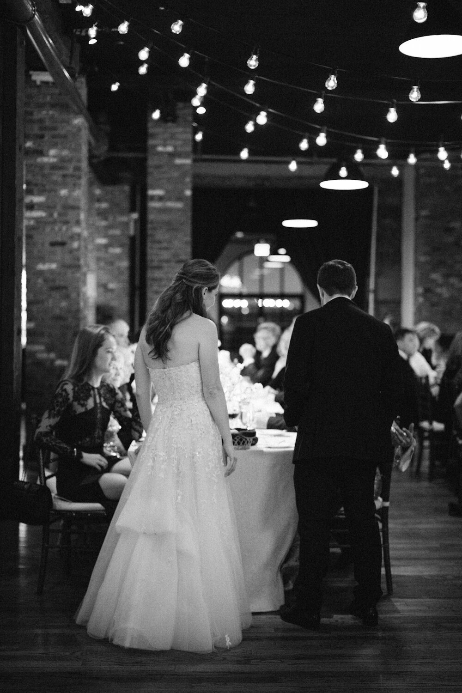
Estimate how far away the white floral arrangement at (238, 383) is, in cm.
480.9
